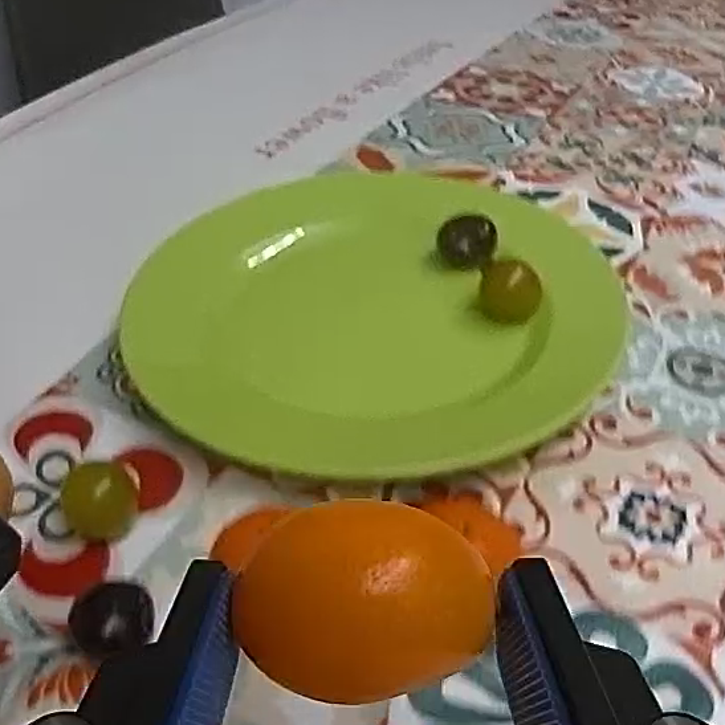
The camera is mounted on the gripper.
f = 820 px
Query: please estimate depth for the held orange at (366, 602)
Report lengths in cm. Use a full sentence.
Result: Seen from the camera, the held orange at (366, 602) lies at a depth of 10.6 cm.
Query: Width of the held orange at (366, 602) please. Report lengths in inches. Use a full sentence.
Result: The physical width of the held orange at (366, 602) comes out to 1.5 in.
